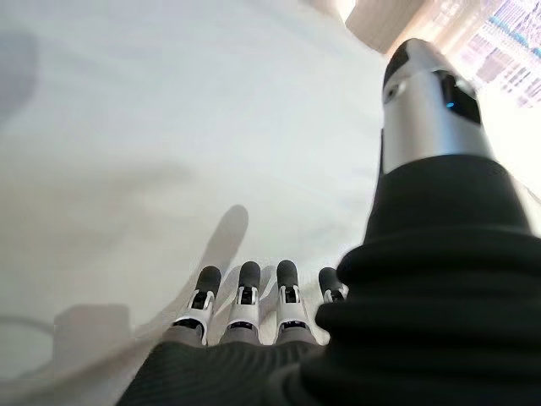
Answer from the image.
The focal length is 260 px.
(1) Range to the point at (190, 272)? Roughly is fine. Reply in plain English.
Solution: In camera coordinates, the point at (190, 272) has a depth of 6 inches.
